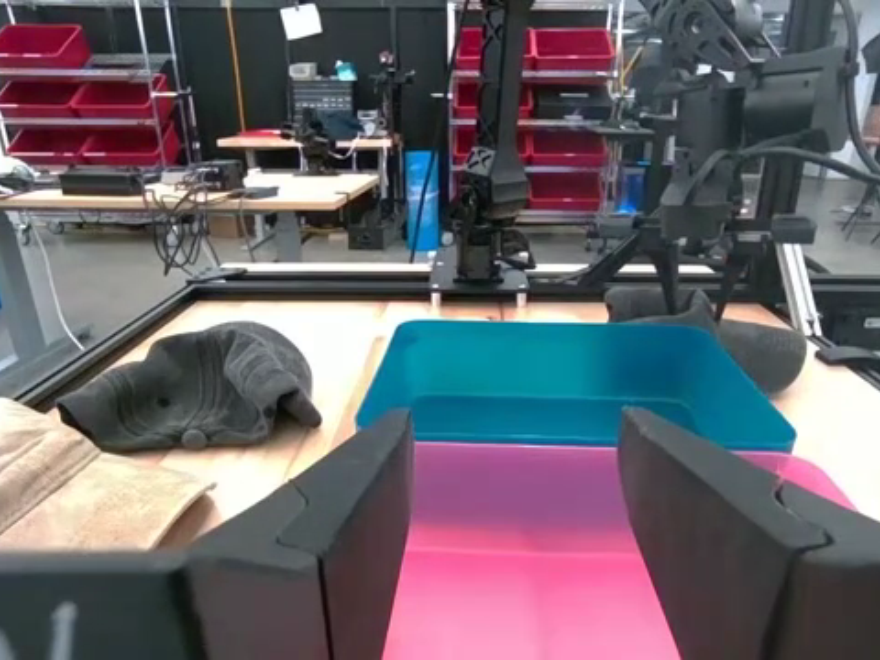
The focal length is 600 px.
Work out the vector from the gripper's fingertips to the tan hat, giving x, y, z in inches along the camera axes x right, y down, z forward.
(-9.6, 2.7, 8.5)
